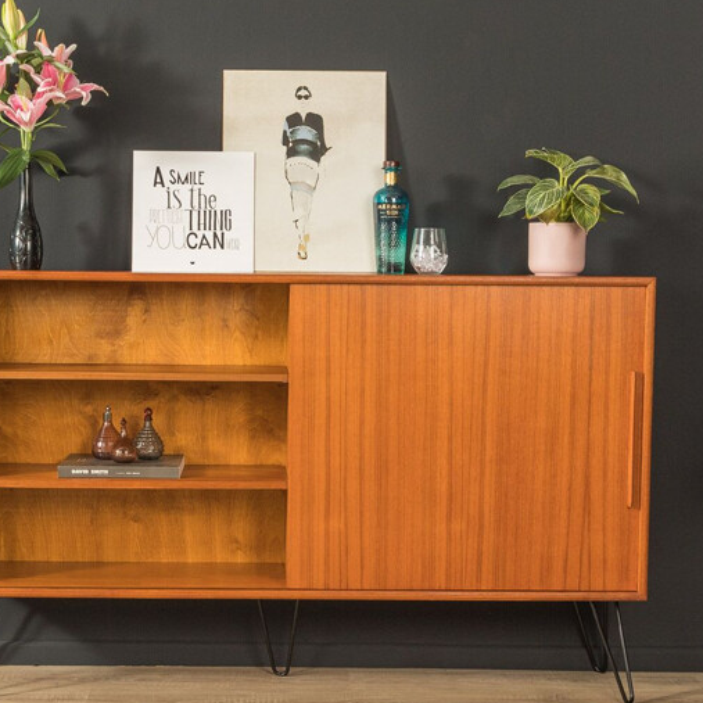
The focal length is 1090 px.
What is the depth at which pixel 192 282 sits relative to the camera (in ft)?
10.6

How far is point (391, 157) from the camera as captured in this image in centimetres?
341

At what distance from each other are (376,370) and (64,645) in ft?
4.50

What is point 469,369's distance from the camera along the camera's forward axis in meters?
3.09

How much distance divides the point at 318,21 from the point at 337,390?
1.18 metres

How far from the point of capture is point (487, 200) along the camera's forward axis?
3.43 m

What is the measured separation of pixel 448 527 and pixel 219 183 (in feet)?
4.06

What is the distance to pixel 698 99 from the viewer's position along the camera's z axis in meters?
3.46

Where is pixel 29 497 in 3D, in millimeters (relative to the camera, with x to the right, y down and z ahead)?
(-1023, 463, 3398)

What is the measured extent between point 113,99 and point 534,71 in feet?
4.32

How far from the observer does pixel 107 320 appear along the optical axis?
3.39 m

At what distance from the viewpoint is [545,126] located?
343 cm

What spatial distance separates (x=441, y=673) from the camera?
11.3 feet

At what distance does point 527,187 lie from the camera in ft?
11.4

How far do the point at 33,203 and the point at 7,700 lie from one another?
4.95ft

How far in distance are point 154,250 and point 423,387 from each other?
92 cm

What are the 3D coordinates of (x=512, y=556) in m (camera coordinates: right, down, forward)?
(0.46, 0.59, 3.13)

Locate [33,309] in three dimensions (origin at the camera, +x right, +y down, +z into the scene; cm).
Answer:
(-100, -13, 338)
